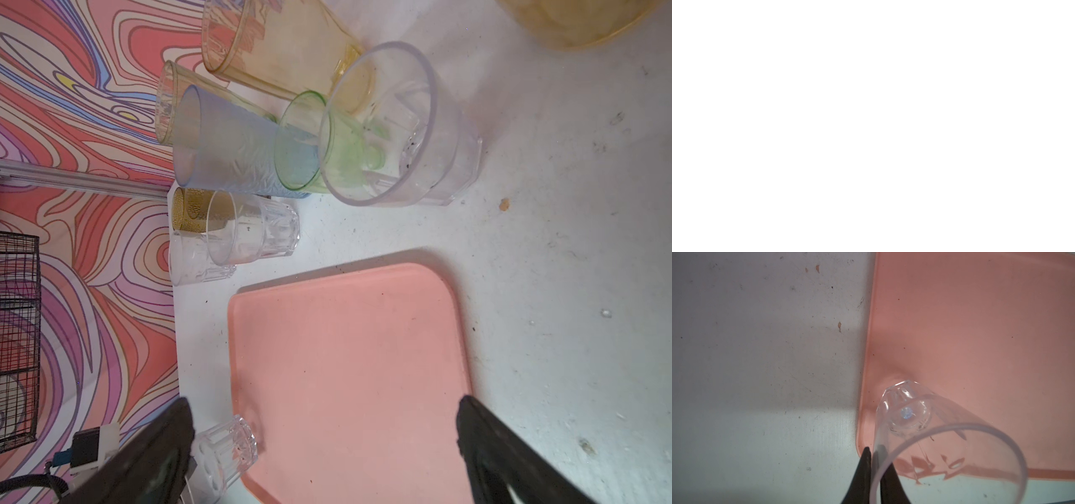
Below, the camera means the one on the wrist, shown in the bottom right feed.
Input: Which is the more distant of the point at [777, 270] and the point at [996, 338]? Return JSON.
Output: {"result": "point at [996, 338]"}
Input: In this image, which is closer: the tray floor at [977, 328] or the point at [883, 470]? Return JSON.
Output: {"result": "point at [883, 470]"}
Input: How long would a straight line from the tray floor at [977, 328] to the point at [996, 338] be? I need it in inches. Return JSON.
Output: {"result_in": 1.1}
Input: How far is the point at [779, 461] to the point at [777, 270]? I need it in inches. Return JSON.
Output: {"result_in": 8.1}
Input: How far from the camera would you say the point at [1037, 386] is? I need it in inches. Return JSON.
Output: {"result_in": 7.4}
